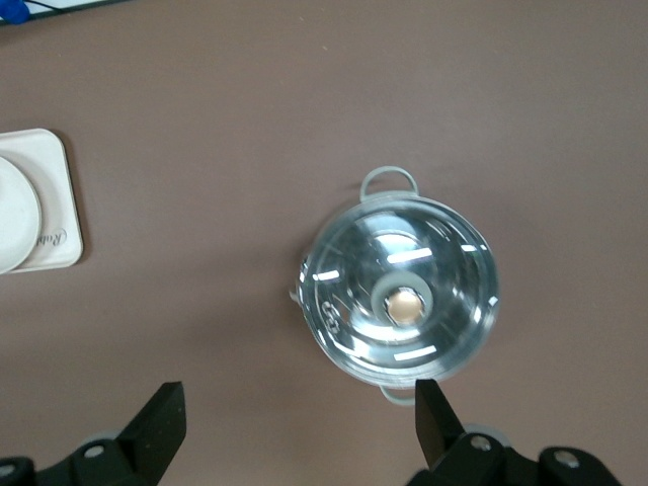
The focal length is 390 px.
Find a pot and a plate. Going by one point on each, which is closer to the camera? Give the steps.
Pot: at (390, 339), depth ≈ 54.9 cm
Plate: at (15, 218), depth ≈ 63.6 cm
Comparison: 54.9 < 63.6
Closer to the camera: pot
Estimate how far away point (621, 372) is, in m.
0.610
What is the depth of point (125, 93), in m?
0.600
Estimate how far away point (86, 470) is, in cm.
9.6
